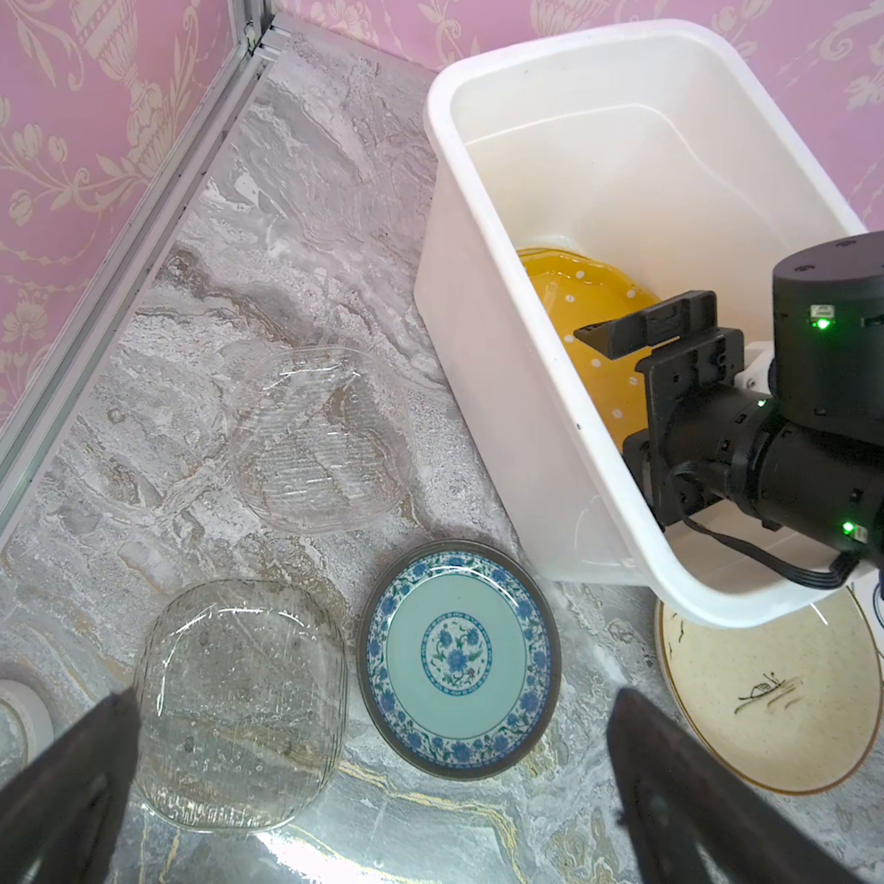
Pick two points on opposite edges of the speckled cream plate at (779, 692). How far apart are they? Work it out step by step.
Actual span ≈ 14.9 cm
Opposite edges: (678, 703), (880, 687)
Span in pixels = √((880 − 678)² + (703 − 687)²) = 203 px
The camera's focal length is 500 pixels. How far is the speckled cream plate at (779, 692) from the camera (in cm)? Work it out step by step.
Distance = focal length × actual span ÷ span in pixels = 500 × 14.9 ÷ 203 = 36.7 cm
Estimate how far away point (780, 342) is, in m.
0.202
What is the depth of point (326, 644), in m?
0.366
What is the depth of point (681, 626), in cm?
39.3
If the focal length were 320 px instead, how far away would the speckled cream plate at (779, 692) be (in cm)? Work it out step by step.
Distance = focal length × actual span ÷ span in pixels = 320 × 14.9 ÷ 203 = 23.5 cm
